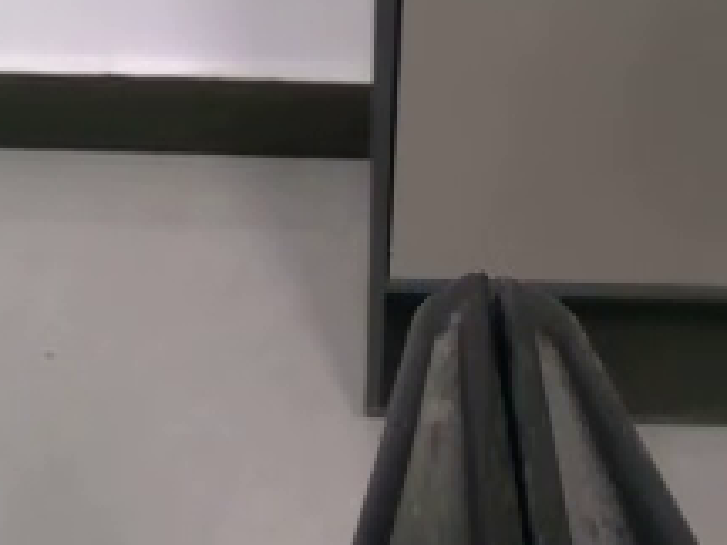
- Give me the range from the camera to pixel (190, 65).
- It's about 0.672 meters away.
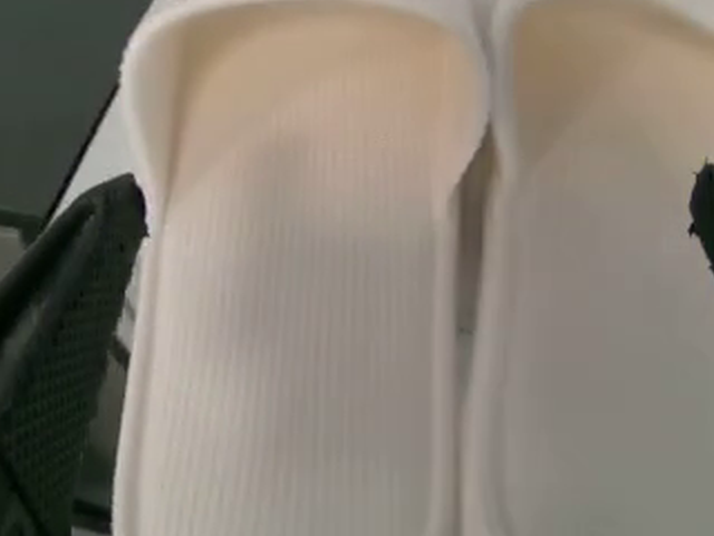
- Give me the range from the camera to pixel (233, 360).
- It's about 0.192 meters away.
